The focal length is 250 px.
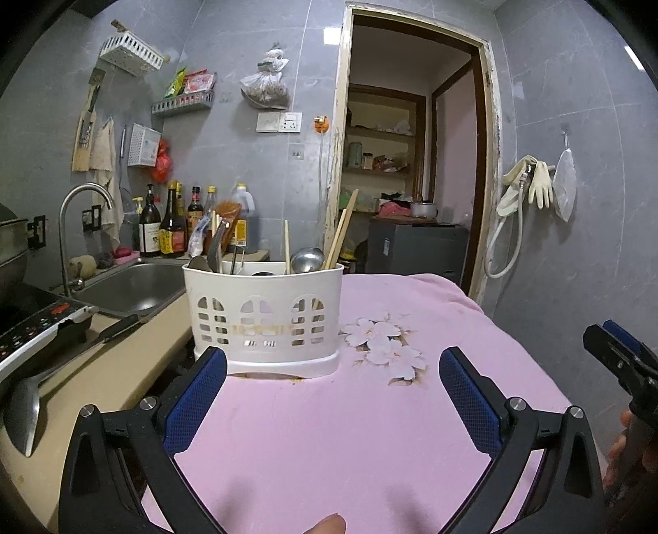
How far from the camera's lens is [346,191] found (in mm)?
2183

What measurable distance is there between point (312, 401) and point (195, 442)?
0.130 meters

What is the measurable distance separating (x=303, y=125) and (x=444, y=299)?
0.781 m

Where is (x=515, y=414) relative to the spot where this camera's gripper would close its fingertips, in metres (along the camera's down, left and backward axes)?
(0.009, -0.059, 0.075)

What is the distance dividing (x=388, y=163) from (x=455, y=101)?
2.887ft

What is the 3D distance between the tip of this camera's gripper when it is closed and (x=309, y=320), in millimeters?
143

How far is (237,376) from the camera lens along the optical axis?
271 millimetres

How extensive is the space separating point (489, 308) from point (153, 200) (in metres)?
1.517

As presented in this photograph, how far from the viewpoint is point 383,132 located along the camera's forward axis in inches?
78.50

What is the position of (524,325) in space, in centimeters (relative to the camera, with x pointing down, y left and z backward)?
(20.6, -82.4, -82.7)

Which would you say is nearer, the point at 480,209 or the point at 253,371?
the point at 253,371

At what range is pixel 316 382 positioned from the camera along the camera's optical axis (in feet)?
0.915

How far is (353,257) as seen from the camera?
213.5 centimetres

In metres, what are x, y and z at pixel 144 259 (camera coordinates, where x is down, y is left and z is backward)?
(-0.060, 0.643, -0.701)

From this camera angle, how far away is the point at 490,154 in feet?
2.922

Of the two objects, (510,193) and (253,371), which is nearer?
(253,371)

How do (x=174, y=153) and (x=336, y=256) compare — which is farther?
(x=174, y=153)

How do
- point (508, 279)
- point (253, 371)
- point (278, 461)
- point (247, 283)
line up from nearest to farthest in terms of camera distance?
point (278, 461)
point (247, 283)
point (253, 371)
point (508, 279)

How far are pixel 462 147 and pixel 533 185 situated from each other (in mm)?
921

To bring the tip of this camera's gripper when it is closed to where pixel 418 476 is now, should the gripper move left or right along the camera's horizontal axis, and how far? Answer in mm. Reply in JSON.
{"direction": "right", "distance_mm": 74}

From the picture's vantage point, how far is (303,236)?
95.6 cm

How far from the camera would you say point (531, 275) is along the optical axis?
80.7 centimetres

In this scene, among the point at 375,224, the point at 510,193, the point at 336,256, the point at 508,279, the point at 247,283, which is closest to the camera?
the point at 247,283

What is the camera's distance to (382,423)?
21.8 cm

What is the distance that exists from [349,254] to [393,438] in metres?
2.014

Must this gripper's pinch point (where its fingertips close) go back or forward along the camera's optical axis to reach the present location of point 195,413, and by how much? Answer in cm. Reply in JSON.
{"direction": "back", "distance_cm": 5.6}

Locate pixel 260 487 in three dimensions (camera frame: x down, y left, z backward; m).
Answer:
(0.162, 0.053, -0.138)
